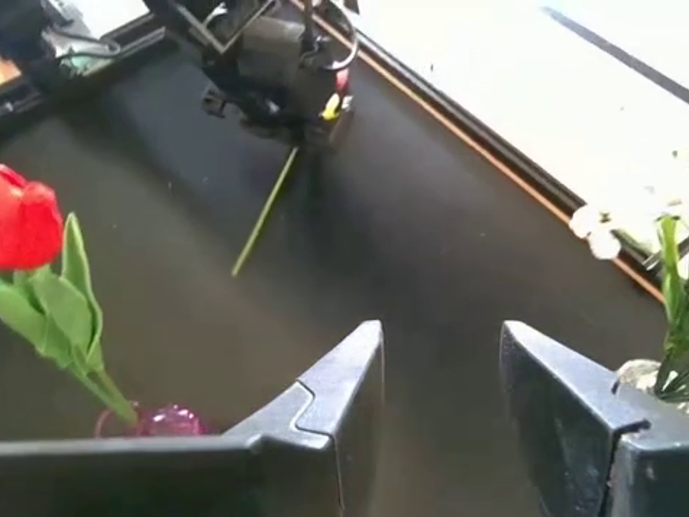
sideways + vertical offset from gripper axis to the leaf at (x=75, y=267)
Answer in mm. left by 188 and down by 35
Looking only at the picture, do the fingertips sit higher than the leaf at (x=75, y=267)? no
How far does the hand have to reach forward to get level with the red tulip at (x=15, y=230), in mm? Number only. 85
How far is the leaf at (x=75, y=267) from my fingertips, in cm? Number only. 23.4
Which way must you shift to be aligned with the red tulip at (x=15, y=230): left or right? left
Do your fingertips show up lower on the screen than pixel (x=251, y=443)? no
